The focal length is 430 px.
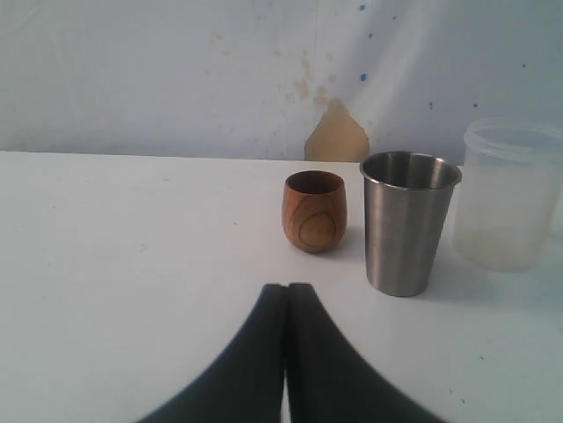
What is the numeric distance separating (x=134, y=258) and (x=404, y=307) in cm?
29.5

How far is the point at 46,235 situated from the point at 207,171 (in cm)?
26.6

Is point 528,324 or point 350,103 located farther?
point 350,103

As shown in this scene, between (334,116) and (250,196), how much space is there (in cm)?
22.3

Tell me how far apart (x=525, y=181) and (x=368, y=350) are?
0.220 meters

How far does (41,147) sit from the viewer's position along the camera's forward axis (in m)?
0.846

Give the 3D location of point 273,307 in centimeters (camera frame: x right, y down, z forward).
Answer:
(-0.2, 2.6, 9.9)

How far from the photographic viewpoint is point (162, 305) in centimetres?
41.8

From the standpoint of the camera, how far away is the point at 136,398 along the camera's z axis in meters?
0.324

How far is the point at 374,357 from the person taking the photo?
0.357 metres

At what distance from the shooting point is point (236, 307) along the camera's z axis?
1.359 ft

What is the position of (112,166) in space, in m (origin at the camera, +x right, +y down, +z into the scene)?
(-0.290, -0.043, 0.750)

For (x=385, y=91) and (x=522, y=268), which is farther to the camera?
(x=385, y=91)

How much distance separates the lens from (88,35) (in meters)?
0.737

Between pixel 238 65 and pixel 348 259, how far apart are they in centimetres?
40.4

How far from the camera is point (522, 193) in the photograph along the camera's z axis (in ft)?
1.384

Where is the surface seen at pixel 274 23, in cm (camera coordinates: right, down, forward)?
(-0.9, -26.8, 69.3)

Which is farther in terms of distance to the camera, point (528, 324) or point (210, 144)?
point (210, 144)

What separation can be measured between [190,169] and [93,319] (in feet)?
1.214

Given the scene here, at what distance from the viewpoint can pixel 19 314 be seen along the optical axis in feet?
1.347

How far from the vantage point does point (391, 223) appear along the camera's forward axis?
38.5cm

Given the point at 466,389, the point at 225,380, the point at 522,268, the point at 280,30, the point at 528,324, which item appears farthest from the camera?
the point at 280,30

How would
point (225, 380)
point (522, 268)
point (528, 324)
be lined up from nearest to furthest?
point (225, 380)
point (528, 324)
point (522, 268)
